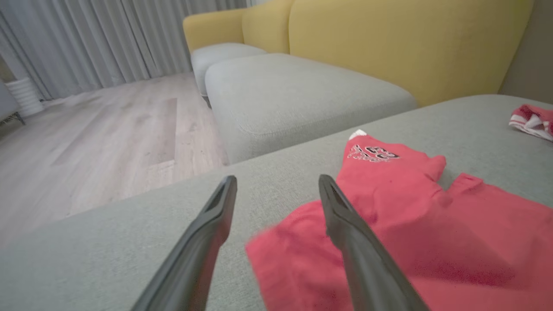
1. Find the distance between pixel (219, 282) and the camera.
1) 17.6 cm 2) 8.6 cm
1
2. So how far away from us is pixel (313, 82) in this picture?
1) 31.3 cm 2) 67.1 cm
2
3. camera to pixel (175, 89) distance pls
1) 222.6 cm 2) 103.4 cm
1
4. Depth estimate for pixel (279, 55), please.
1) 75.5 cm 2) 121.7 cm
2
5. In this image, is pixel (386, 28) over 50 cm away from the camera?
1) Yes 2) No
1
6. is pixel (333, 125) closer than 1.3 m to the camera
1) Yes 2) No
1
